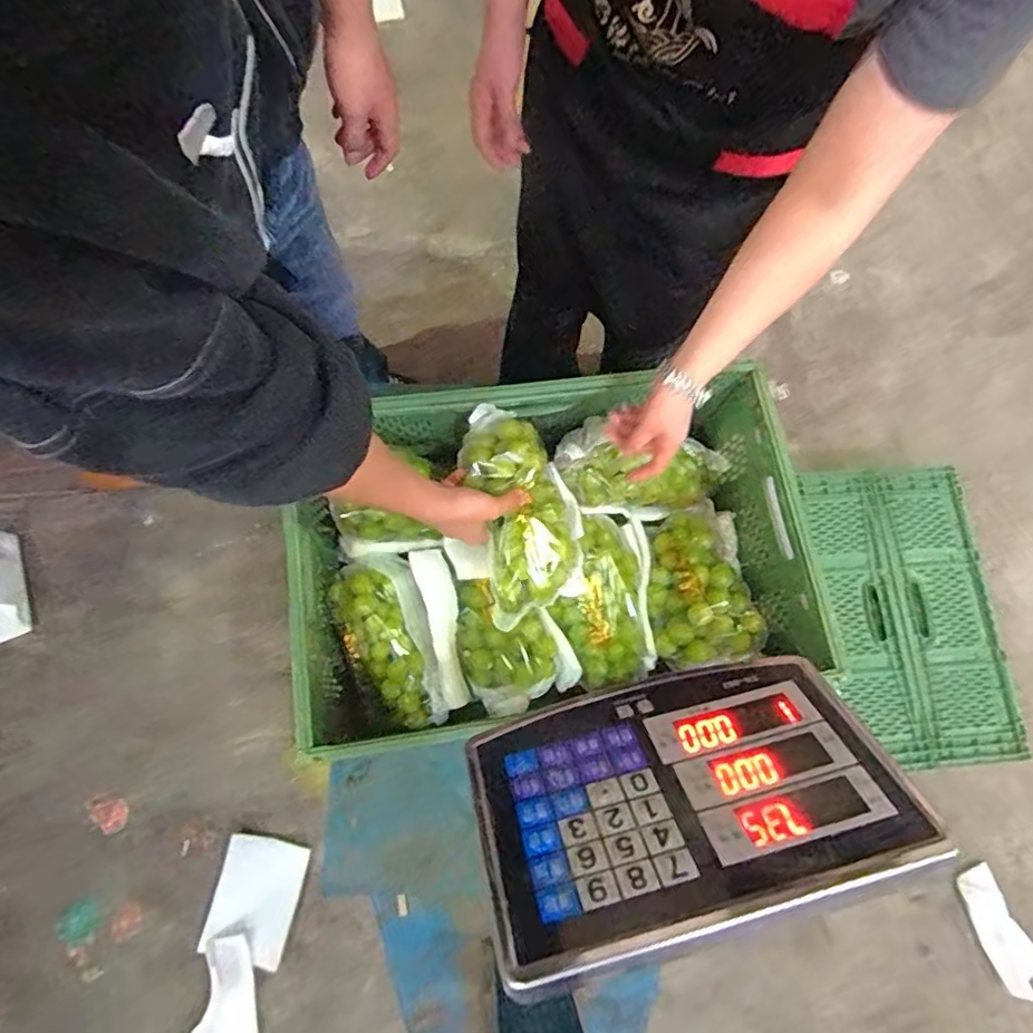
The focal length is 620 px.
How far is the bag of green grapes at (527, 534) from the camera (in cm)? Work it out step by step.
Endpoints: (489, 405), (539, 609)
Real span ≈ 27.2 cm
Span in the image = √((539 - 489)² + (609 - 405)²) = 210 px
Depth = focal length × real span / span in the image = 620 × 27.2 / 210 = 80.3 cm
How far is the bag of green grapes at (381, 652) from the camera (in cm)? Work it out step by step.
Endpoints: (359, 559), (416, 729)
Real span ≈ 24.3 cm
Span in the image = √((416 - 359)² + (729 - 559)²) = 179 px
Depth = focal length × real span / span in the image = 620 × 24.3 / 179 = 84.2 cm
